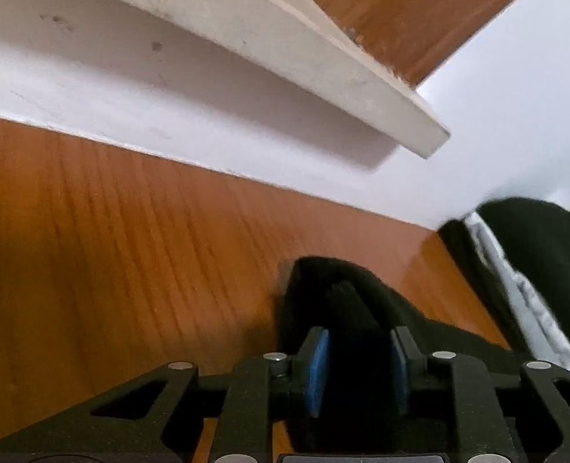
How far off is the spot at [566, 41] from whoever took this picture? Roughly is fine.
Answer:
Approximately 29 centimetres
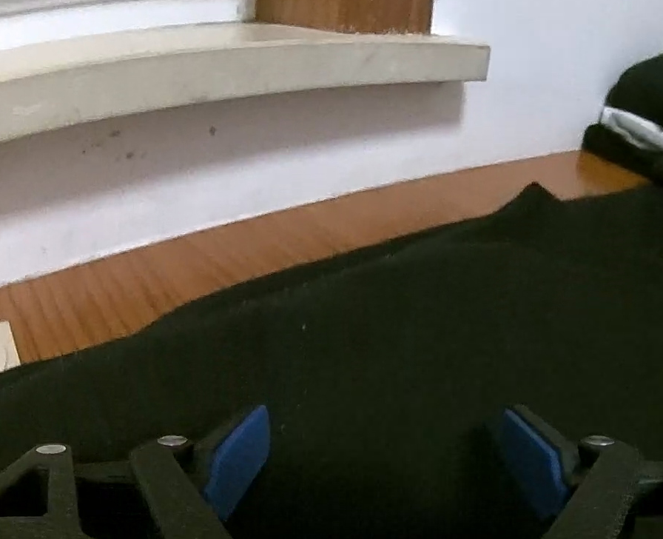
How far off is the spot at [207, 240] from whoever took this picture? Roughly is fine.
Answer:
Approximately 32 centimetres
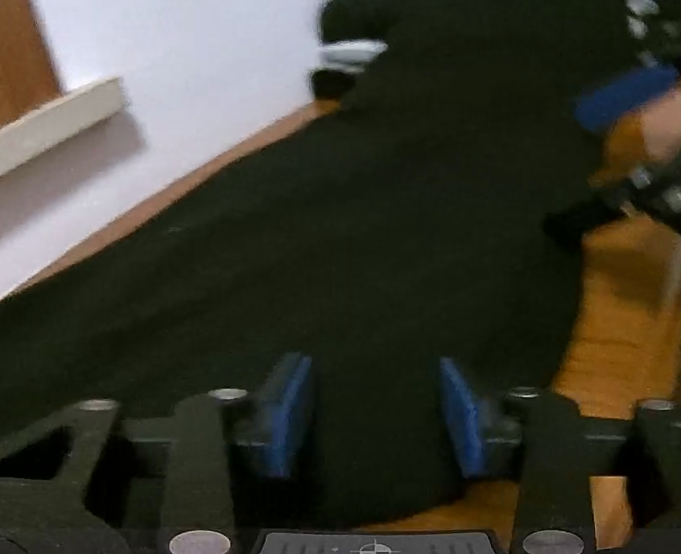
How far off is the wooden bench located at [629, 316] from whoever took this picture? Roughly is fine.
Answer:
Approximately 22 centimetres
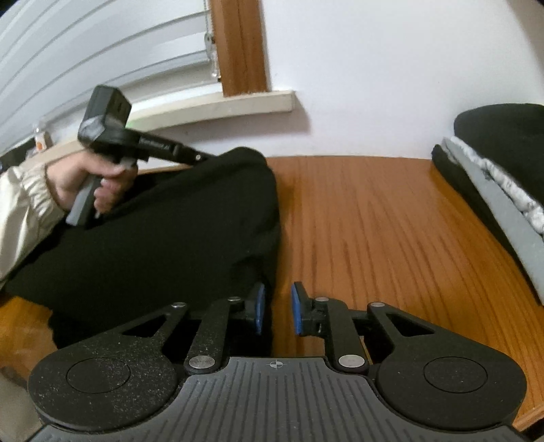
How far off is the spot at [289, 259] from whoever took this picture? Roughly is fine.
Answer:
Approximately 23 centimetres
